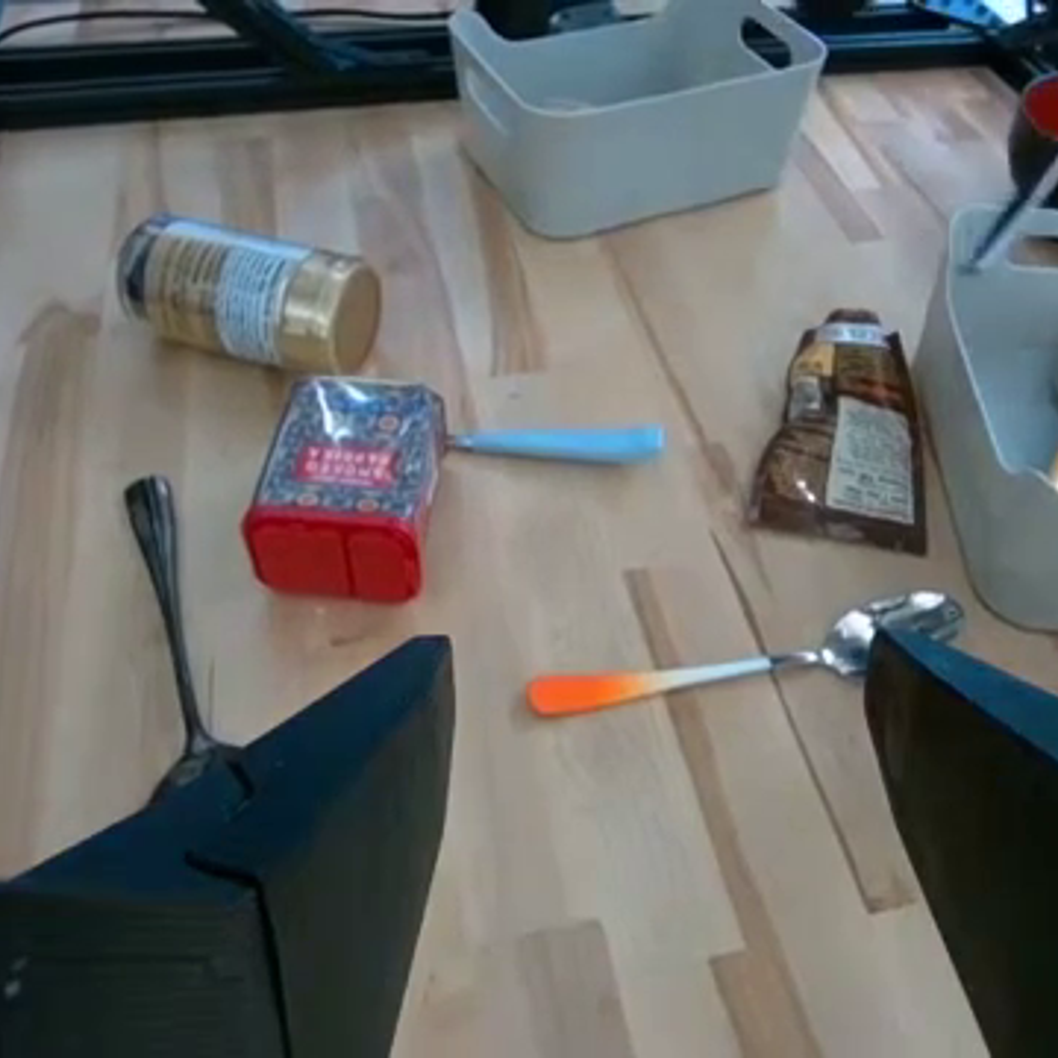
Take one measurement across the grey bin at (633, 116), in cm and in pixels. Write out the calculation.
Real size ≈ 19.9 cm
Edge pixels: (466, 125), (804, 111)
Size in the image = √((804 − 466)² + (125 − 111)²) = 338 px
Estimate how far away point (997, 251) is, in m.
0.456
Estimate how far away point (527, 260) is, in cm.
53.7
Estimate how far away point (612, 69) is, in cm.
63.9
